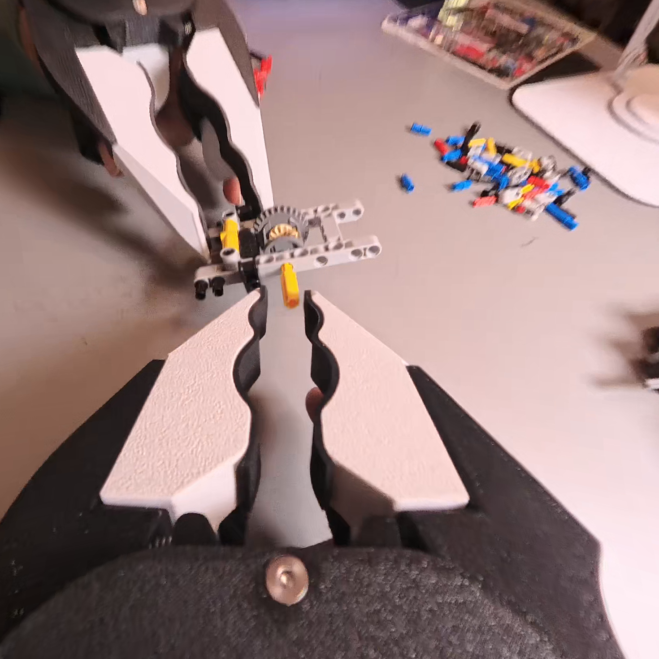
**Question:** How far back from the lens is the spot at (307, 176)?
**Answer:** 26.1 cm

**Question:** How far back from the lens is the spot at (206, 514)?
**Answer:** 6.6 cm

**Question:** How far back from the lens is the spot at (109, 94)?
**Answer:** 14.8 cm

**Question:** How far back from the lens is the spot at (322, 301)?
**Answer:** 12.4 cm

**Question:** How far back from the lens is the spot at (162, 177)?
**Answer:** 15.8 cm

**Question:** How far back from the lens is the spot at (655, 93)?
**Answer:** 38.0 cm

